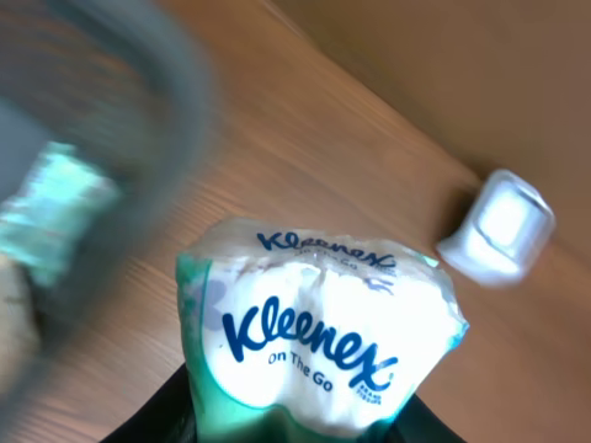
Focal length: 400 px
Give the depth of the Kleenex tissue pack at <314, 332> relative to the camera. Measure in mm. about 62 millimetres
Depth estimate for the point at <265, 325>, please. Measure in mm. about 62 millimetres
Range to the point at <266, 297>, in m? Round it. about 0.06 metres
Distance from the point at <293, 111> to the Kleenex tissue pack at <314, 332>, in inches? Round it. about 20 inches
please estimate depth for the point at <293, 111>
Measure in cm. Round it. about 54 centimetres
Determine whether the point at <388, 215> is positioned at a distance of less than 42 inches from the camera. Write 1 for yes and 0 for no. 1
